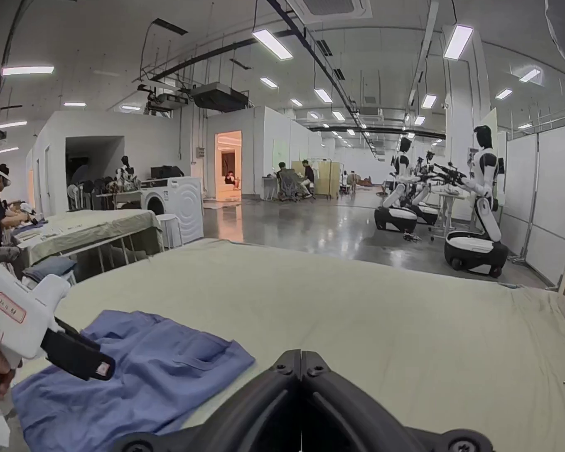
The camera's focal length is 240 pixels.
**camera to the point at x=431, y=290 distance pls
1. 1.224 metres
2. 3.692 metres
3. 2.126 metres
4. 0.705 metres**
4

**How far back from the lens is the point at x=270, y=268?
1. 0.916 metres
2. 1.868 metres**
1

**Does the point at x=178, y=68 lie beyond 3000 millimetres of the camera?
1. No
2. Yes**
2

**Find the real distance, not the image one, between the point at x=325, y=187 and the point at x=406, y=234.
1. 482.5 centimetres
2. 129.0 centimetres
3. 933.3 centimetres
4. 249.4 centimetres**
1

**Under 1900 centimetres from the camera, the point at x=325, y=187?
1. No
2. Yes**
2

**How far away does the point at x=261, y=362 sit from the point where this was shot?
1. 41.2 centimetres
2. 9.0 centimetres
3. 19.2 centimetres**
1

